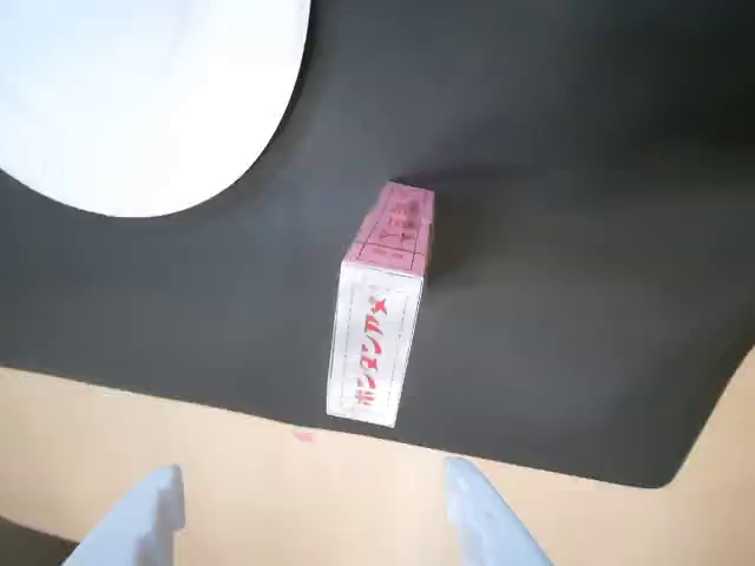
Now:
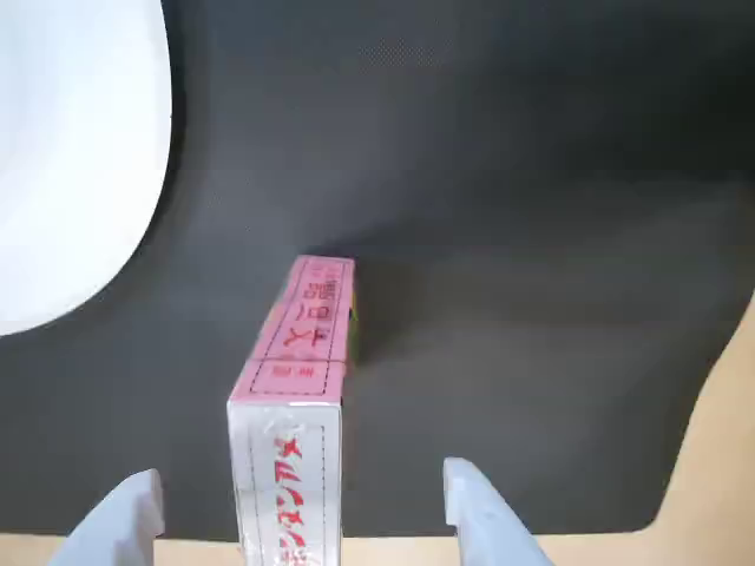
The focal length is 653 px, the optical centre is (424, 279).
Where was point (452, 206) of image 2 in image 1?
[539, 149]
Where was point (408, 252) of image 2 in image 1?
[495, 184]
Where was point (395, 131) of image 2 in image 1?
[498, 75]
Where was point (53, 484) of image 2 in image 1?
[120, 361]
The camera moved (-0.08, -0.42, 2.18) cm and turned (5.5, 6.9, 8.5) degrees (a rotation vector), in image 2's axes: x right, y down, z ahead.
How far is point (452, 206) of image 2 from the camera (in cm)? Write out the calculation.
In image 1: (539, 149)
Lens distortion: small
Corrected for the turn = (539, 149) rotated by (-5.5, -6.9, -8.5) degrees = (443, 205)
Disparity in x = 443 - 452 = -9 px, too small to triangulate
Estimated depth ≈ 19.1 cm
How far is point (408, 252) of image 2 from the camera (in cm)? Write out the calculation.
In image 1: (495, 184)
Lens distortion: small
Corrected for the turn = (495, 184) rotated by (-5.5, -6.9, -8.5) degrees = (406, 244)
Disparity in y = 244 - 252 = -8 px, too small to triangulate
Estimated depth ≈ 19.7 cm
